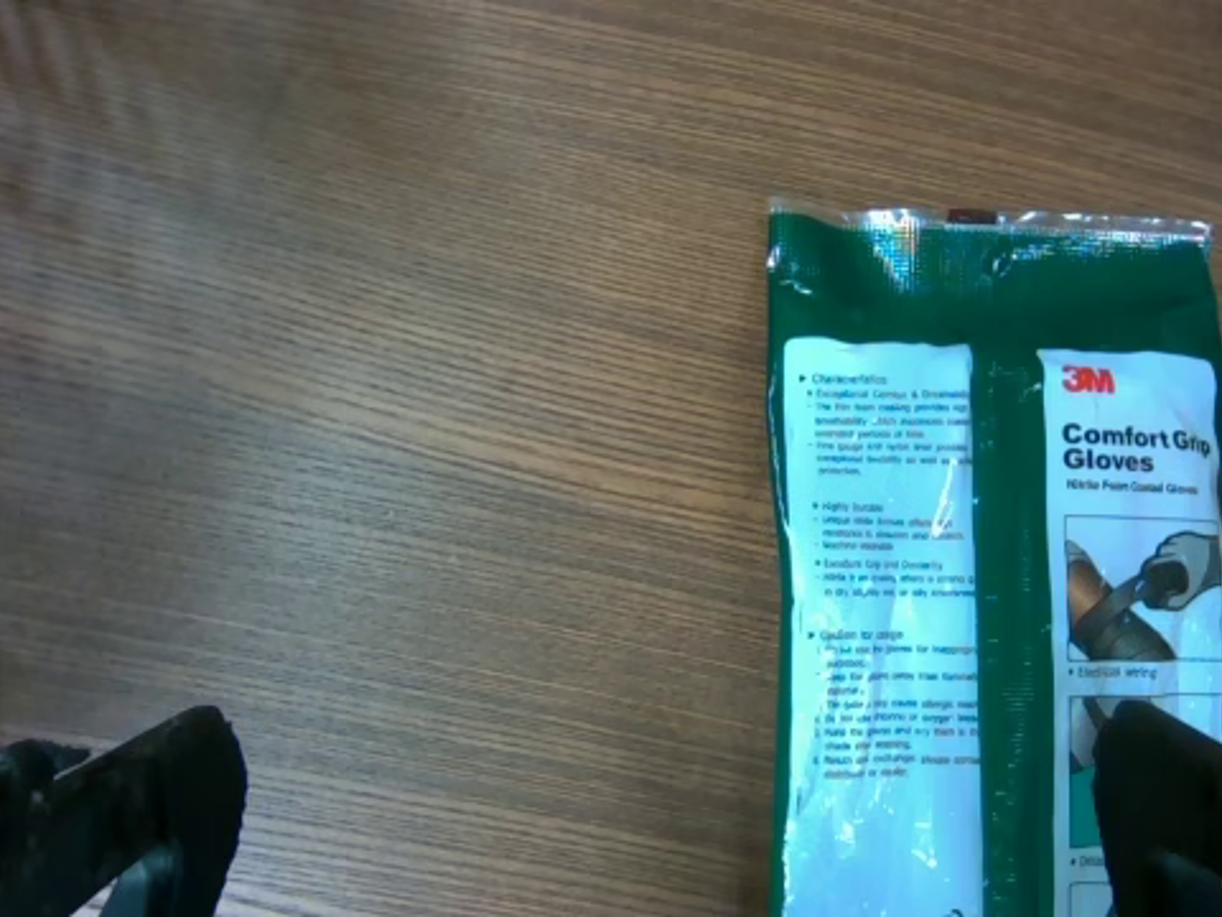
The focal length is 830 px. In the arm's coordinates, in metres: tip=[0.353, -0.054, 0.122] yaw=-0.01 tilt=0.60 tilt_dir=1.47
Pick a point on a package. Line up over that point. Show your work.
Package: pixel (996, 385)
Where the gripper would land: (640, 653)
Offset right in the image ~ 0.098 m
Offset up in the image ~ 0.074 m
Image right, in the arm's axes = (cos(yaw), sin(yaw)) = (cos(-0.01), sin(-0.01)) = (1.000, -0.010)
Image up, in the arm's axes = (-sin(yaw), cos(yaw)) = (0.010, 1.000)
Move = offset right * image right + offset up * image up = 0.098 * (1.000, -0.010) + 0.074 * (0.010, 1.000) = (0.099, 0.073) m
Goal = tip + move = (0.353, -0.054) + (0.099, 0.073) = (0.452, 0.019) m
Length of the move = sqrt(0.099**2 + 0.073**2) = 0.123 m
Lined up already (within 0.02 m)? 0.123 >= 0.02, so no
